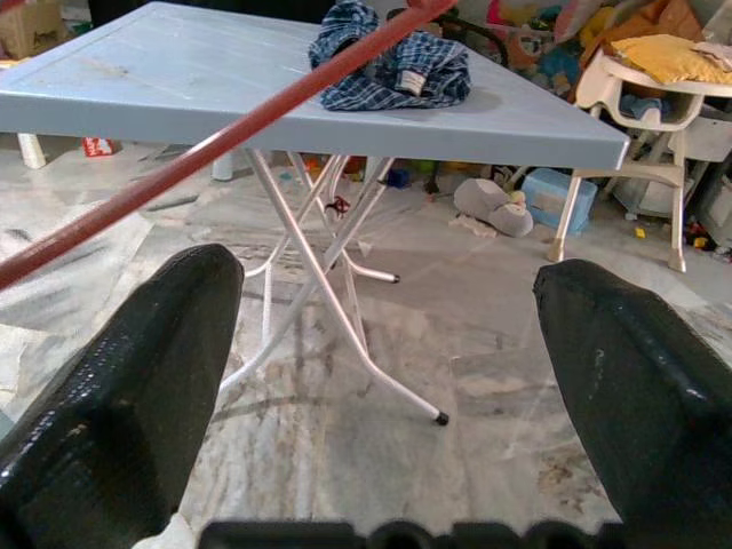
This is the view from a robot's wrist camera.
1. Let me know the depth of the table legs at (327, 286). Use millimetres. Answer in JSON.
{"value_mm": 930}
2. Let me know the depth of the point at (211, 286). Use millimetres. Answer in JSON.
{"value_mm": 85}
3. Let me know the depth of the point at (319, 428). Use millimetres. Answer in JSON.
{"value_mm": 1080}
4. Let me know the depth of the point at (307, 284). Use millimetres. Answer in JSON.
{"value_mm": 957}
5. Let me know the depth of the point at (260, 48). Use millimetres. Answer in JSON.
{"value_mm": 821}
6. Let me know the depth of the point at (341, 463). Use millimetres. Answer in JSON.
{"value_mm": 1010}
